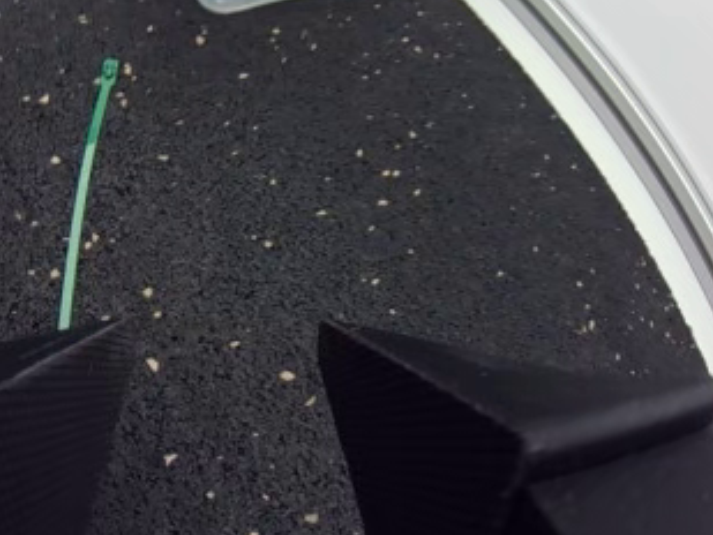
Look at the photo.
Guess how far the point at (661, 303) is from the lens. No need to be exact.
0.36 m
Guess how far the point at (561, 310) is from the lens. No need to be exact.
0.31 m
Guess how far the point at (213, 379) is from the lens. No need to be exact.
0.22 m
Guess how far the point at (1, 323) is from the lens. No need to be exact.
0.18 m
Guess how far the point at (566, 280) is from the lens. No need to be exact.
0.33 m
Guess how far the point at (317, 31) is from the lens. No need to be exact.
0.32 m
